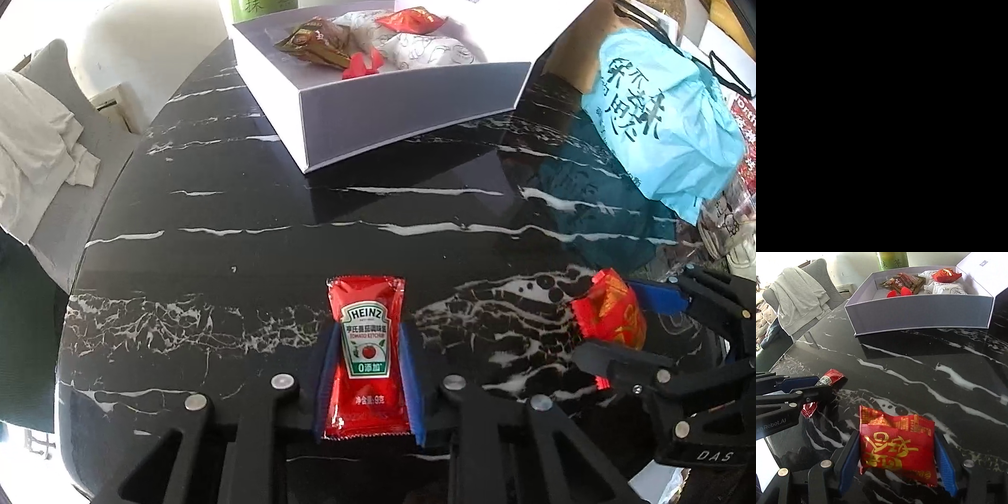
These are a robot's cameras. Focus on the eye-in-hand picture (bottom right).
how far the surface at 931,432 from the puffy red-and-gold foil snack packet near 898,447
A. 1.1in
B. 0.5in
A
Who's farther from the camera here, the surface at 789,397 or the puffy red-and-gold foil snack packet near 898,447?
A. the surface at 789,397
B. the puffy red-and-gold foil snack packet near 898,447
A
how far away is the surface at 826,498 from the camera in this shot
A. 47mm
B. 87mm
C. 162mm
A
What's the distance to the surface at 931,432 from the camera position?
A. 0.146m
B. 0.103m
B
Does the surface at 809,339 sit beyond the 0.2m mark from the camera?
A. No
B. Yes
B
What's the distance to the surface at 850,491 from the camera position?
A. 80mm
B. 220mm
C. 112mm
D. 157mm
C
